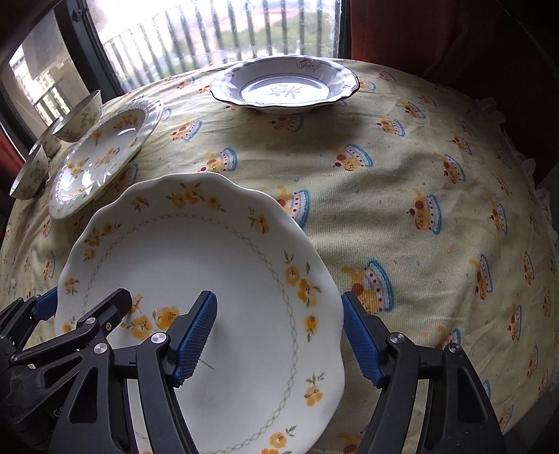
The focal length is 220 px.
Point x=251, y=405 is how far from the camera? 9.5 centimetres.
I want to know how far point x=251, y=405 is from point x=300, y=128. 23.3 centimetres.
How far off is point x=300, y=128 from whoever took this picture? 19.6 centimetres.
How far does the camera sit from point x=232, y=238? 13.1 centimetres.
